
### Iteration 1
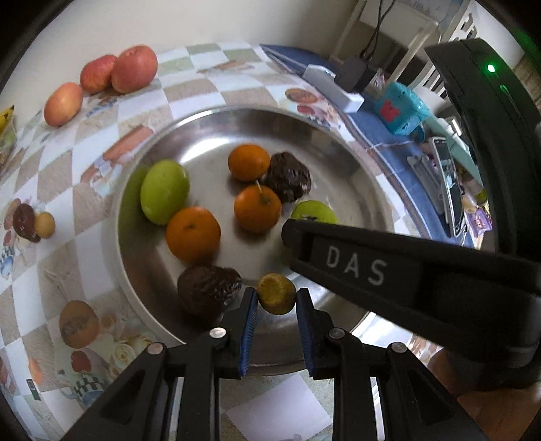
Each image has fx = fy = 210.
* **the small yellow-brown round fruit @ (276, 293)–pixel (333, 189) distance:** 5 inches

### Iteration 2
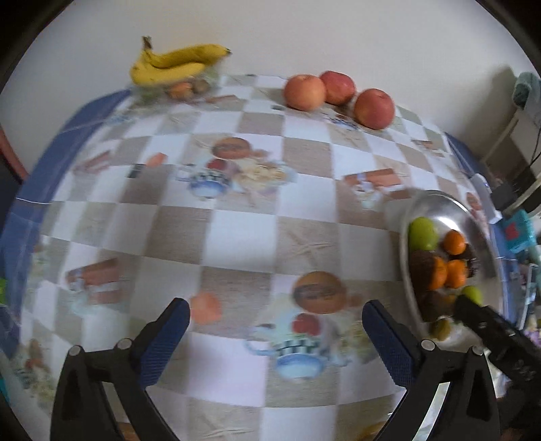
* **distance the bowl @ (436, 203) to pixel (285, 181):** 8 inches
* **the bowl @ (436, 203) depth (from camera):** 9 inches
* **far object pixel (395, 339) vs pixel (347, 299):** pixel (347, 299)
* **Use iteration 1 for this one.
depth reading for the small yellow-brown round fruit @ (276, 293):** 4 inches
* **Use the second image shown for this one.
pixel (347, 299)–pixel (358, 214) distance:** 4 inches
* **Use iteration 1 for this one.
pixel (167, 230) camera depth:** 5 inches
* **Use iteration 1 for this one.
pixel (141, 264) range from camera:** 5 inches
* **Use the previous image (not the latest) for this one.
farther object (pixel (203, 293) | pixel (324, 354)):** pixel (203, 293)
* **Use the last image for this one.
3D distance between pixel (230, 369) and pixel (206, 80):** 17 inches
